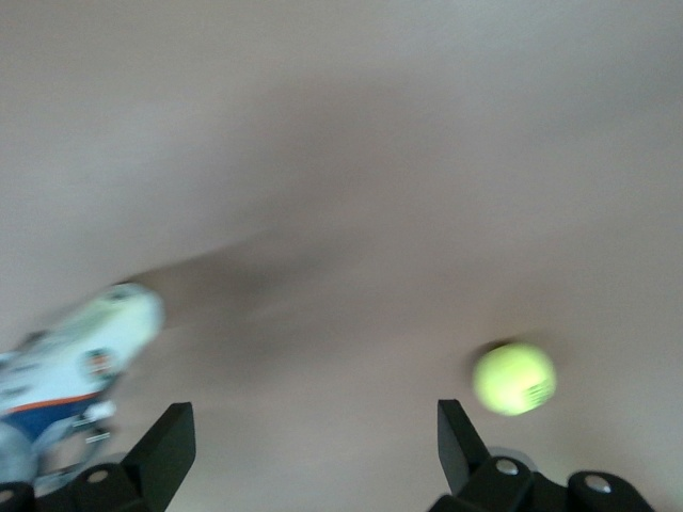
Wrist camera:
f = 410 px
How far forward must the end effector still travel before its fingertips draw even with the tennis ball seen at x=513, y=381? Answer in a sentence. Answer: Only counting the approach direction, the tennis ball seen at x=513, y=381 is forward of the fingertip plane by 22.3 centimeters.
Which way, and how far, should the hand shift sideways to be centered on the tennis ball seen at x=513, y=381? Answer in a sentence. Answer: The lateral move that lines the hand up with the tennis ball seen at x=513, y=381 is 17.7 centimeters right.
